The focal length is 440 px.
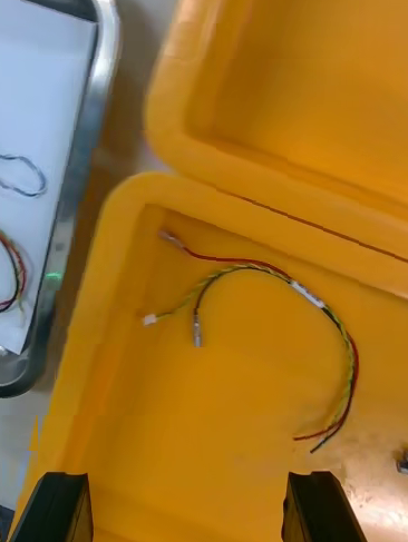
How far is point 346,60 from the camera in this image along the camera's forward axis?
0.751ft

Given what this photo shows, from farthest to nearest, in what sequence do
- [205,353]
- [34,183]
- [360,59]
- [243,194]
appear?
[205,353] → [34,183] → [360,59] → [243,194]

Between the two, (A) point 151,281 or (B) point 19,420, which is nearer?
(A) point 151,281

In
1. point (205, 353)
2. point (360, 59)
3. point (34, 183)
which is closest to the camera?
point (360, 59)

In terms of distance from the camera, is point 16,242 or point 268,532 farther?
point 268,532

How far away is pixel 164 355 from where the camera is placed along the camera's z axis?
288mm

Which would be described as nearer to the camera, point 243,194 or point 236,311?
point 243,194

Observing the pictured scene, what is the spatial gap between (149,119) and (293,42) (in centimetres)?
9.9

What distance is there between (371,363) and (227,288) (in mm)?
100

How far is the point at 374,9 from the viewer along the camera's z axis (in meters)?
0.22

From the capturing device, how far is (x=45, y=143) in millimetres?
255

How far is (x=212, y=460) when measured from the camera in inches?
12.12

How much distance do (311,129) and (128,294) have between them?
0.14 metres

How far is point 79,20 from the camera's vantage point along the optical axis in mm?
233

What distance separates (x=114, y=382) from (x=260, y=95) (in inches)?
8.00

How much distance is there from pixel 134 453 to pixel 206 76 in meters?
0.26

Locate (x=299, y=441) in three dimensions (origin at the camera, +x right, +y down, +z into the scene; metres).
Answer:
(0.064, 0.114, 0.295)

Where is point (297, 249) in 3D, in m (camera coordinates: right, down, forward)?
(0.040, -0.009, 0.193)

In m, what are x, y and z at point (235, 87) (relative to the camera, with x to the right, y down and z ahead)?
(0.017, -0.099, 0.238)

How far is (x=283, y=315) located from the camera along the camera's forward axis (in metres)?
0.27

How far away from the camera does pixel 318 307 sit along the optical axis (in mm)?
267

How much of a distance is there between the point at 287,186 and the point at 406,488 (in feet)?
0.77

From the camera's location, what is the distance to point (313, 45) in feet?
0.75
